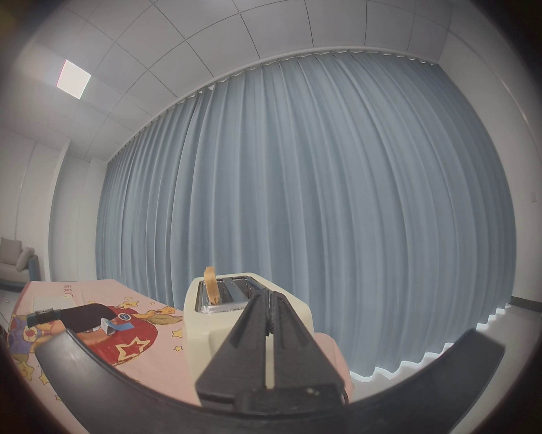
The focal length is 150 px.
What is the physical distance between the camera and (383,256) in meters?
0.663

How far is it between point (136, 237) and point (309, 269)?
70.10 inches

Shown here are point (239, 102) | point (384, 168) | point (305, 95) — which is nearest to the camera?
point (384, 168)

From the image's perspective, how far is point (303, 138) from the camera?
91.0 centimetres

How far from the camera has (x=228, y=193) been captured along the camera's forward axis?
98.9cm

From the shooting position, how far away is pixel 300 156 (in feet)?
2.851

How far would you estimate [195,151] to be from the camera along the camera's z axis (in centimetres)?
119.0

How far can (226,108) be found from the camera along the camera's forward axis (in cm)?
115.6

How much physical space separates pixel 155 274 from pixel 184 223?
575 mm

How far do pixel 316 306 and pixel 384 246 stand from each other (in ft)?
1.658

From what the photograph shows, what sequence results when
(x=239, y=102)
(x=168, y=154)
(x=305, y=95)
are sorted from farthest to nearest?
(x=168, y=154) → (x=239, y=102) → (x=305, y=95)

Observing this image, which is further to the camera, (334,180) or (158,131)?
(158,131)

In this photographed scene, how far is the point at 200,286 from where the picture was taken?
0.213 meters

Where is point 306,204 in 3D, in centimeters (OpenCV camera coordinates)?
(19.7, -6.7, 81.6)

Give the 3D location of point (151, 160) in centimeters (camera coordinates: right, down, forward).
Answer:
(-144.1, -68.1, 138.5)

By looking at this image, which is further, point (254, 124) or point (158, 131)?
point (158, 131)

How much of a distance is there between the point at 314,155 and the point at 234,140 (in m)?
0.633

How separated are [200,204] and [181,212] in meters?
0.193

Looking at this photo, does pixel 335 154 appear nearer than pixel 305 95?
Yes

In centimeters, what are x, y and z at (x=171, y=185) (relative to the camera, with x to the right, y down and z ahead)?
(-88.4, -27.8, 113.6)

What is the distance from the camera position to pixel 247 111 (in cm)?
109.7

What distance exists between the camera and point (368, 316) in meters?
0.638

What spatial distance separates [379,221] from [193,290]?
2.892 ft
